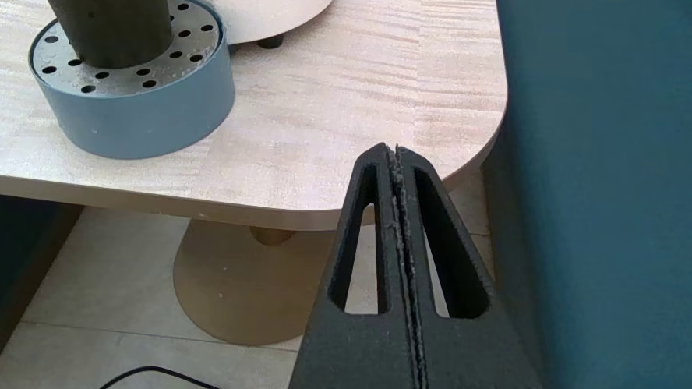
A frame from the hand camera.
Prompt: Can you measure pixel (x=557, y=51) to the tray at pixel (x=143, y=108)? No need to be exact. Answer in a sentence.
Response: Going straight from pixel (x=557, y=51) to the tray at pixel (x=143, y=108) covers 0.86m.

Prompt: What's the length of the vector from pixel (x=337, y=194) to pixel (x=545, y=80)? No need to be exact. Answer in a sentence.
Response: Pixel (x=545, y=80) lies at a distance from pixel (x=337, y=194) of about 0.71m.

Prompt: Depth of the tray at pixel (x=143, y=108) from the viewer? No need to be exact. Answer in a sentence.
Response: The tray at pixel (x=143, y=108) appears at a camera distance of 0.29m.

Prompt: Depth estimate for pixel (x=557, y=51), please. No need to be exact. Answer in a sentence.
Response: The image puts pixel (x=557, y=51) at a depth of 0.95m.

Prompt: How far is pixel (x=631, y=68) from me, looking through this camera? No need to be exact. Answer in a sentence.
Response: In this image, the depth of pixel (x=631, y=68) is roughly 0.92m.

Prompt: does the camera sit more than 0.61m from pixel (x=545, y=80)
Response: yes

